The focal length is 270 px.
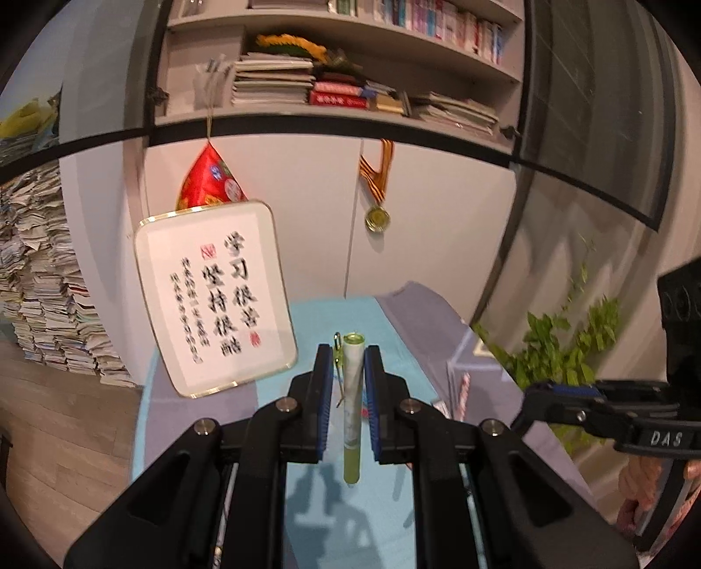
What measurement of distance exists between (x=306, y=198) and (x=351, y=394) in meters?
0.553

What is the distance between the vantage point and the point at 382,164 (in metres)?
0.593

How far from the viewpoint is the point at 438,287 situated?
34.09 inches

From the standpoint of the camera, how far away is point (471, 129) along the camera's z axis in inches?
27.62

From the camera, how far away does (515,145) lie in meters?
0.651

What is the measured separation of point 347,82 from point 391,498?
893 mm

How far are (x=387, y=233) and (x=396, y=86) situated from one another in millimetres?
514

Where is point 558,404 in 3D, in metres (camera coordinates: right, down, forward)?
(0.113, 0.065, 0.104)

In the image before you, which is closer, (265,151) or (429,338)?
(429,338)

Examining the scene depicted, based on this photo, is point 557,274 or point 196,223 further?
point 557,274

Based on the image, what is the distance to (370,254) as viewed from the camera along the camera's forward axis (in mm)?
731

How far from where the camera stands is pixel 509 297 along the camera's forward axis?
0.909 m

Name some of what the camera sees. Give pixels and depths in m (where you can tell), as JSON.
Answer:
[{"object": "green pen", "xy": [353, 407], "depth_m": 0.126}, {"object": "blue cloth", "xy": [394, 517]}]

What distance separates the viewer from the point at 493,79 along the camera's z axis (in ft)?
2.013

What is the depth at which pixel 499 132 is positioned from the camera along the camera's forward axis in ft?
2.285

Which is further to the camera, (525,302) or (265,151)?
(525,302)

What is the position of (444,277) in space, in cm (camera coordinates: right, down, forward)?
(30.6, -2.7, 84.9)

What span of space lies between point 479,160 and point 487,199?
130 millimetres
